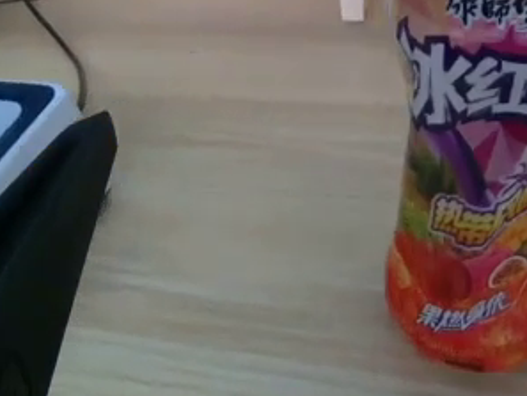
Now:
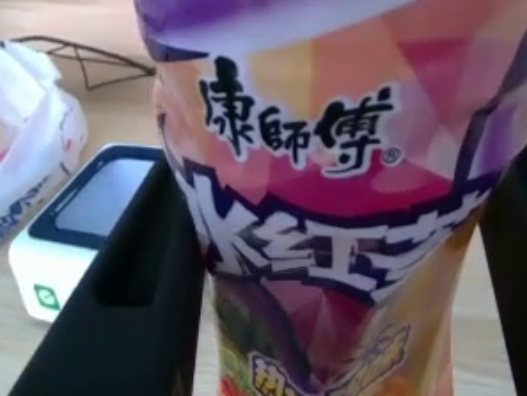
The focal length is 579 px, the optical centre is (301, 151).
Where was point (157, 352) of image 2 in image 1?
on the gripper
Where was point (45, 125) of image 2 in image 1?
out of view
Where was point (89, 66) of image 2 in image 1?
out of view
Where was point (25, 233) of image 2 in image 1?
out of view
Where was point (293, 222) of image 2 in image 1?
on the gripper
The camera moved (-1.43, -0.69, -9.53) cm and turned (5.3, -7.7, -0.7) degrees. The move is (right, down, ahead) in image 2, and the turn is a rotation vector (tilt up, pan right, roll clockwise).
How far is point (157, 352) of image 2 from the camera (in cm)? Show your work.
In image 1: it moves with the camera, so can't triangulate
Estimated depth ~ 7.5 cm
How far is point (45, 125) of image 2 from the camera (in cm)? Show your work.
In image 1: out of view, so can't triangulate
Estimated depth ~ 50.9 cm
